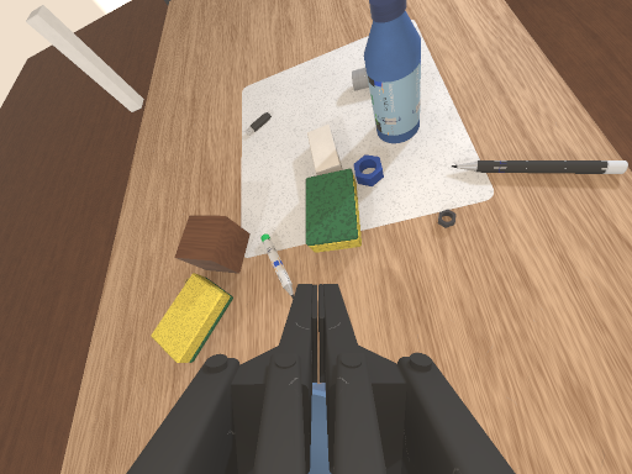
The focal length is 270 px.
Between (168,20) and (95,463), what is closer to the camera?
(95,463)

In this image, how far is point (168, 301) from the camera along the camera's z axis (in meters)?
0.368

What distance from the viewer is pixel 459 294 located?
0.854ft

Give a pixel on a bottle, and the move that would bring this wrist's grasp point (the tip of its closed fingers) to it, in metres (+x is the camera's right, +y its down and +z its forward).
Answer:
(394,70), offset (0.073, -0.187, 0.143)

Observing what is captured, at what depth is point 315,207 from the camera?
0.314 meters

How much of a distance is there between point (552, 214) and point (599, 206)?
36 mm

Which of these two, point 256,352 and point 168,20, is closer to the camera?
point 256,352

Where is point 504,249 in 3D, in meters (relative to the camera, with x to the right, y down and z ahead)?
(0.181, 0.012, 0.263)

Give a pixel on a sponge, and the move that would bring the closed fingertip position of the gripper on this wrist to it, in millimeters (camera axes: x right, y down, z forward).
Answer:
(332,211), offset (18, -59, 190)

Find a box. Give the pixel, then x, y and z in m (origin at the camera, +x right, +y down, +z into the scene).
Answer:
[324, 151], at (0.010, -0.109, 0.349)

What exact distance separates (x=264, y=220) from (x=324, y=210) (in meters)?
0.098

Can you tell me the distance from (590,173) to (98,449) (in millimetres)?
602

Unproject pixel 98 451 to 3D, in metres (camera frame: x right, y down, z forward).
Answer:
(-0.254, 0.249, 0.319)

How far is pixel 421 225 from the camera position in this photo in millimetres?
297

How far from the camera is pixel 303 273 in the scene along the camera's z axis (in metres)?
0.321

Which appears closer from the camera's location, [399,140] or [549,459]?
[549,459]

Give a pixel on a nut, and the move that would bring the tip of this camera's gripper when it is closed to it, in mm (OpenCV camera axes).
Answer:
(447, 214), offset (138, -55, 174)

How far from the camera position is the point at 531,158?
0.287m

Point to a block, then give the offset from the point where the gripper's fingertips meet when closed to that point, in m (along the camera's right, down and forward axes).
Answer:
[214,243], offset (-0.116, -0.023, 0.194)

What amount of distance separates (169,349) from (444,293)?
0.302 metres

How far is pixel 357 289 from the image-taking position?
0.293 meters

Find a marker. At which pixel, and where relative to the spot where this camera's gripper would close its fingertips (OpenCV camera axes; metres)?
(278, 264), offset (-0.045, 0.002, 0.208)

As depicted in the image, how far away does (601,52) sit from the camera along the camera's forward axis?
4.224ft
